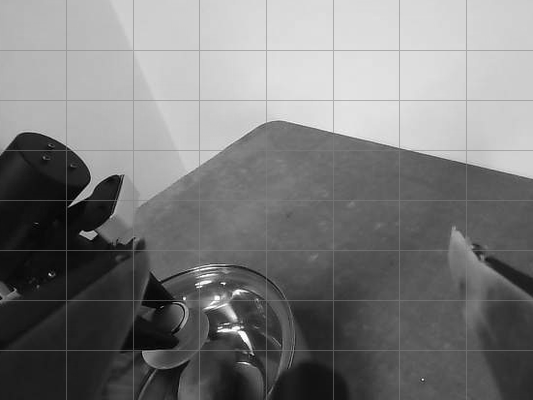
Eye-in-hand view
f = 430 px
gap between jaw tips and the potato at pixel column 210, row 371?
41.1 centimeters
